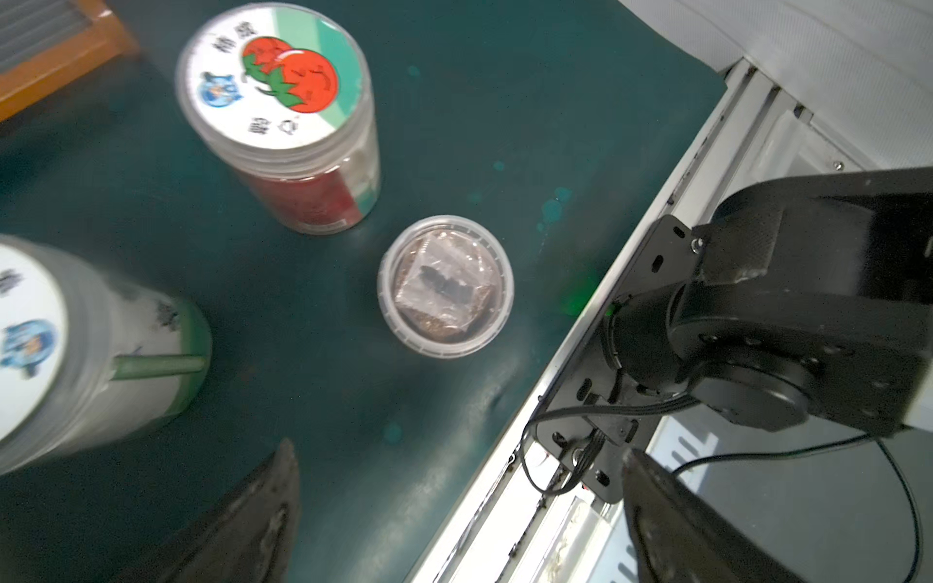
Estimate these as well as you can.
Does the end effector need a leftward or rightward shift to align with the jar lid at x=273, y=76?

left

Checking: how far is the jar lid at x=273, y=76 from my camera right now? Use cm. Roughly is fine.

15 centimeters

in gripper-cam coordinates, is the jar lid at x=273, y=76 an up move or a down move?

up

